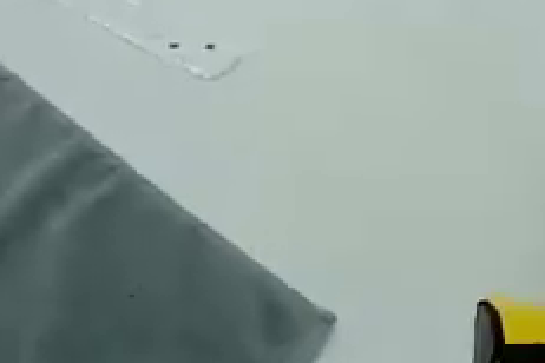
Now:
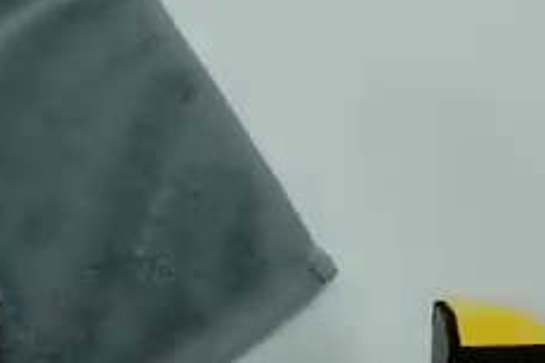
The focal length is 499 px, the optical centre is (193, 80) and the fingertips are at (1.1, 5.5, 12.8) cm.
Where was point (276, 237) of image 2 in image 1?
[290, 308]
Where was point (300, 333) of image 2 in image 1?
out of view
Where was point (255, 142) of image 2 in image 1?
[254, 257]
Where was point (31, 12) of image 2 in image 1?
[71, 212]
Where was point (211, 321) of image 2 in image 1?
out of view
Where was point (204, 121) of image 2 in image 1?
[216, 254]
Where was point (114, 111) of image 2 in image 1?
[156, 264]
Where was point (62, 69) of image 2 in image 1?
[110, 246]
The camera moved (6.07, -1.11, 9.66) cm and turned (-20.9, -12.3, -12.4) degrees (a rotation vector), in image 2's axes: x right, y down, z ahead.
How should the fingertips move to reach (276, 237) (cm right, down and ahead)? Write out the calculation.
In image 1: (290, 308)
Lens distortion: too large to triangulate
Depth: about 16.5 cm
Right of the camera: about 2.9 cm
Down from the camera: about 5.4 cm
Offset = (right, down, depth) - fingertips = (2.9, 5.4, 16.5) - (1.1, 5.5, 12.8) = (1.8, -0.1, 3.7) cm
Would closing now pinch that exact spot? no
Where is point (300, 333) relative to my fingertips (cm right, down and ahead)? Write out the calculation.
In image 1: out of view, so can't triangulate
Depth: about 14.7 cm
Right of the camera: about 3.5 cm
Down from the camera: about 8.4 cm
Offset = (right, down, depth) - fingertips = (3.5, 8.4, 14.7) - (1.1, 5.5, 12.8) = (2.4, 2.9, 1.9) cm
Would closing now pinch that exact spot? no
